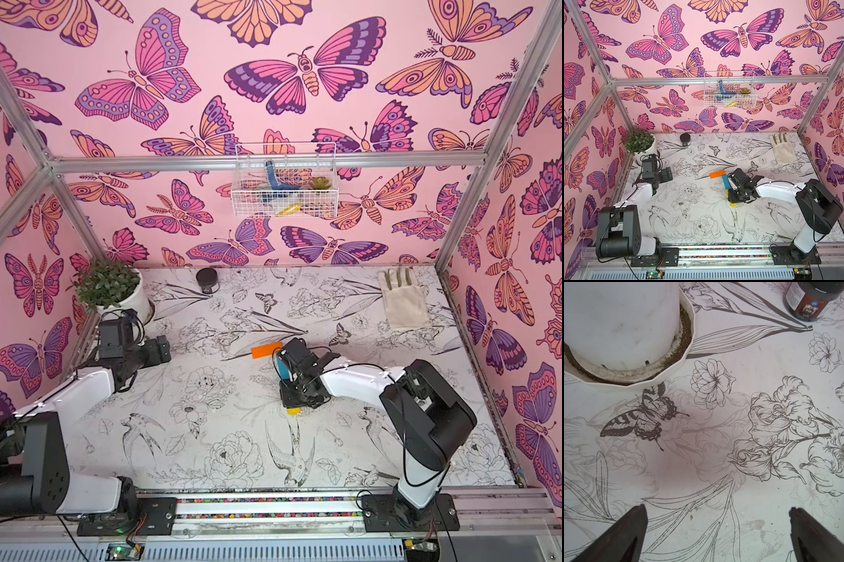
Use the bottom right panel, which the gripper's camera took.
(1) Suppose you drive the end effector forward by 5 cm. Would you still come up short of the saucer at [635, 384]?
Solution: yes
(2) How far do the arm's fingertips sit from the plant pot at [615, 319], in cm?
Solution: 15.5
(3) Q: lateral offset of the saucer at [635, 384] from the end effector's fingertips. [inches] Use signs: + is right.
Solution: -3.6
